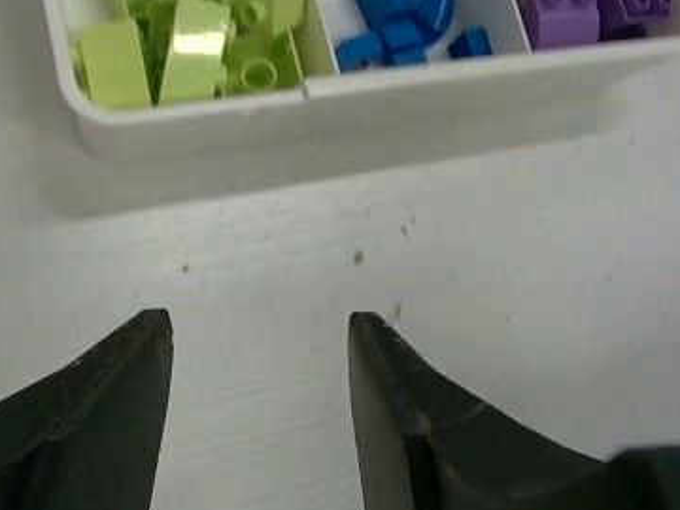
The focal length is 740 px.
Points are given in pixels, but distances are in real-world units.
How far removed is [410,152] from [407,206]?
0.025 meters

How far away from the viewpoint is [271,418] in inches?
10.82

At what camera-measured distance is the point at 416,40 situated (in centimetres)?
30.9

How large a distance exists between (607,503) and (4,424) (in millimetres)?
71

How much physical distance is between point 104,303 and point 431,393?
18.9 centimetres

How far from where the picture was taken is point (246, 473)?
0.877 ft

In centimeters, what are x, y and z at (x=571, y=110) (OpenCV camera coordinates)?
(11.0, -6.9, 35.7)

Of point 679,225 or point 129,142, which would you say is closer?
point 129,142

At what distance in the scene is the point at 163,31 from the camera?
0.855ft

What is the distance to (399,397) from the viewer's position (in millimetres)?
99

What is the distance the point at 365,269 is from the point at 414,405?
206 millimetres

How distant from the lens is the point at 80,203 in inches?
10.45

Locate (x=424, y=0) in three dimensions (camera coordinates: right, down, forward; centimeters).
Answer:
(3.5, -10.6, 31.0)

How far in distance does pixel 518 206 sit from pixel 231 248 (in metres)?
0.133

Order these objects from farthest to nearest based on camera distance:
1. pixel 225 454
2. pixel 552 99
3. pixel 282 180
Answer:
pixel 552 99 > pixel 282 180 > pixel 225 454

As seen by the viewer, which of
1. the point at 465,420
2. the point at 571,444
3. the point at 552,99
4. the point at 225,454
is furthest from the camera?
the point at 552,99

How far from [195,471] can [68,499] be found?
182 mm

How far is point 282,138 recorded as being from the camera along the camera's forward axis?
29.7 cm

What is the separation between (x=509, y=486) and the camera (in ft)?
0.208

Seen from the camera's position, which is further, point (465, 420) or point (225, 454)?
point (225, 454)

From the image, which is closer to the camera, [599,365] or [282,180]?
[282,180]

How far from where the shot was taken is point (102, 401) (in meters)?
0.099

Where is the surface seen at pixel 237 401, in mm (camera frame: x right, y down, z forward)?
(-38, 54, 271)
